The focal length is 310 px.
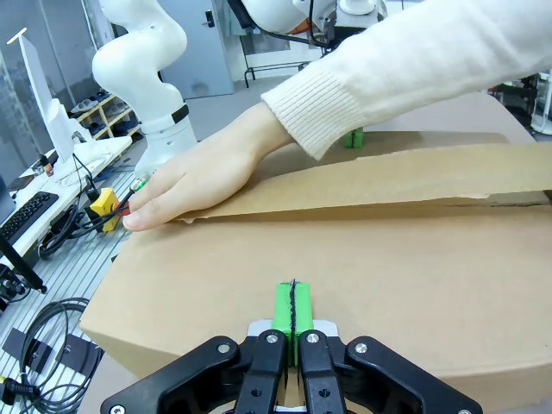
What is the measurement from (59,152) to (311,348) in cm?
80.2

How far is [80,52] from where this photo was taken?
2418mm

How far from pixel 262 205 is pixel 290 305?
0.11m

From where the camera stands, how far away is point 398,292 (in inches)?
5.89

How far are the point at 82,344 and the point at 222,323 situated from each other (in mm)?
437

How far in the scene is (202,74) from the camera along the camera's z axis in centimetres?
346.9

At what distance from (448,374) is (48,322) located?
658mm

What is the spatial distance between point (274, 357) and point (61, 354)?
530 mm

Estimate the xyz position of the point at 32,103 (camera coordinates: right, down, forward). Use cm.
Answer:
(-223.4, -101.5, 209.2)

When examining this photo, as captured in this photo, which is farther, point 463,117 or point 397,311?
point 463,117

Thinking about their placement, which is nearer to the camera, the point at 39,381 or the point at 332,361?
the point at 332,361

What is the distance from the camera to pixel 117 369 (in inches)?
9.87

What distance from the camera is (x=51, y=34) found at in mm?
1966

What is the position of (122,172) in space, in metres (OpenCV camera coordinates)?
(-0.488, -0.133, 0.899)

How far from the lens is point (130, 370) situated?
0.20m

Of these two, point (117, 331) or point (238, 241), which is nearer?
point (117, 331)

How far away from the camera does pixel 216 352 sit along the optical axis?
0.307ft

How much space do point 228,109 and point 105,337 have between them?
3.24 m

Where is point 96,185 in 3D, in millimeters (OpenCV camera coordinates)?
(-549, -88, 839)

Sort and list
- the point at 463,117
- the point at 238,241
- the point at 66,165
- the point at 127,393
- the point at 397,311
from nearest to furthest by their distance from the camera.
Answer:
1. the point at 127,393
2. the point at 397,311
3. the point at 238,241
4. the point at 463,117
5. the point at 66,165

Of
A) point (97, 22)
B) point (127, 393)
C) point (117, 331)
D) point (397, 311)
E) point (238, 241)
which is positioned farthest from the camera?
point (97, 22)

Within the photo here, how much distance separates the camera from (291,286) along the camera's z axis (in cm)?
14.4

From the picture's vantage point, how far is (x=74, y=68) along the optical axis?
94.22 inches
